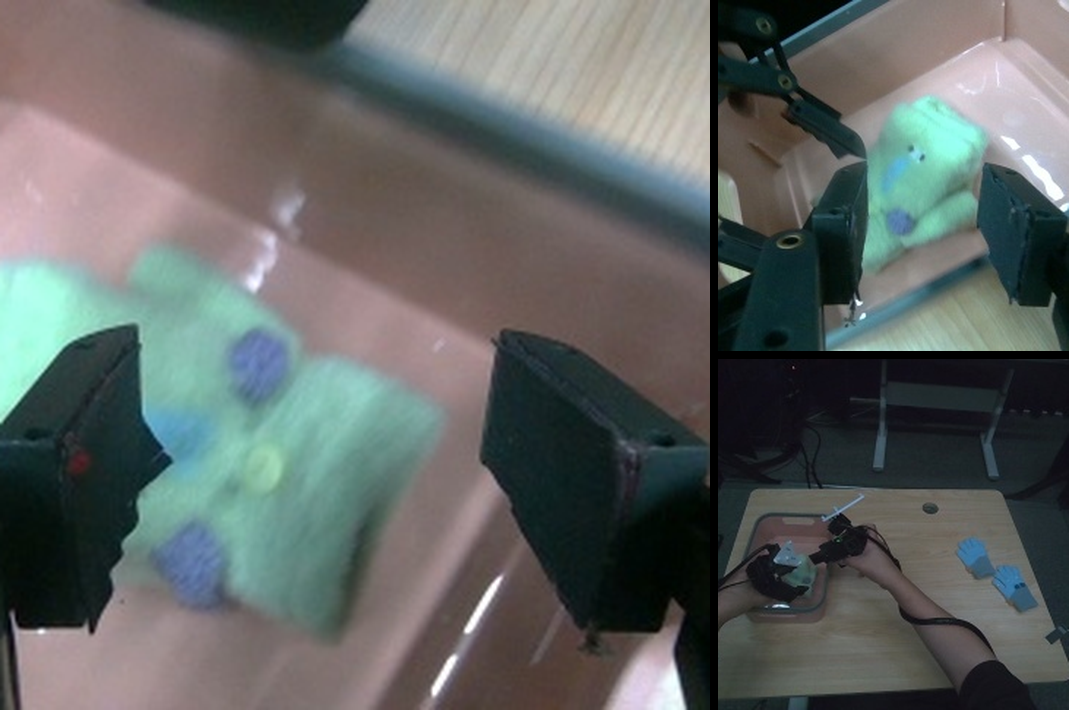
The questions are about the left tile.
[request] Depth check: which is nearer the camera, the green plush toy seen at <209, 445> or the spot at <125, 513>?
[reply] the spot at <125, 513>
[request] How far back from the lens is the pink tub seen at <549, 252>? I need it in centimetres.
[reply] 13.2 centimetres
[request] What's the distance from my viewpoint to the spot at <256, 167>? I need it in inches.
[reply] 6.5 inches
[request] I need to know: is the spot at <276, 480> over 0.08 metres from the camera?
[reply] yep
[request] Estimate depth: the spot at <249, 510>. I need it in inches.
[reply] 5.6 inches
